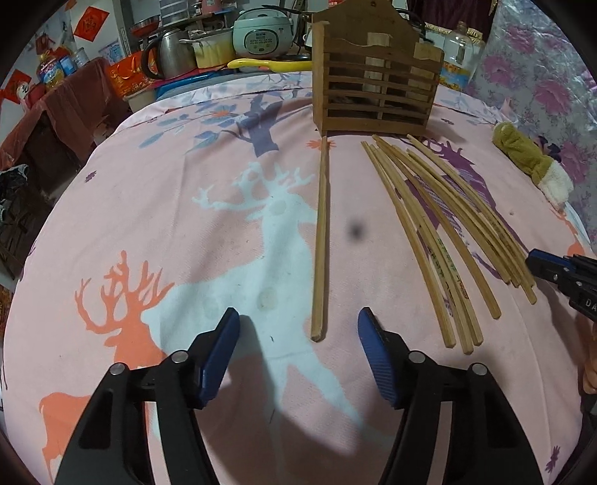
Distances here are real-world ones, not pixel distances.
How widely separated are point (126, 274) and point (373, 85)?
0.956 ft

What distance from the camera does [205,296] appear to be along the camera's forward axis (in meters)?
0.128

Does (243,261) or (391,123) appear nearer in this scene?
(243,261)

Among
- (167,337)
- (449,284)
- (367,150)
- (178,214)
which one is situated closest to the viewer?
(167,337)

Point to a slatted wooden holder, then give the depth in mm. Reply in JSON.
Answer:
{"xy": [373, 93], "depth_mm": 197}

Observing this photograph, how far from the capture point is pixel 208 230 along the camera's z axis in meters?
0.156

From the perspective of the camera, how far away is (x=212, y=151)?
215 millimetres

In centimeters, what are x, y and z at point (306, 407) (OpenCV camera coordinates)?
(0.3, 7.6, 9.5)

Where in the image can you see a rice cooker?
(263, 34)

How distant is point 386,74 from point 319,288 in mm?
232

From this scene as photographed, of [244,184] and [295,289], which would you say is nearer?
[295,289]

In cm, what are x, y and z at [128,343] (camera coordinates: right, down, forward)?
(-10.8, 5.6, 10.7)

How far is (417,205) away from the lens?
17.0cm

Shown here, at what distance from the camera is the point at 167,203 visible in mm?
173

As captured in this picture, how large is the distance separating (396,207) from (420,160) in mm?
92

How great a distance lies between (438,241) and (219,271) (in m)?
0.156

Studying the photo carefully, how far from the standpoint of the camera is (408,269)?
141 mm

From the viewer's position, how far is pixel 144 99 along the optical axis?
1134 millimetres

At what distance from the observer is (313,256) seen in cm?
14.5
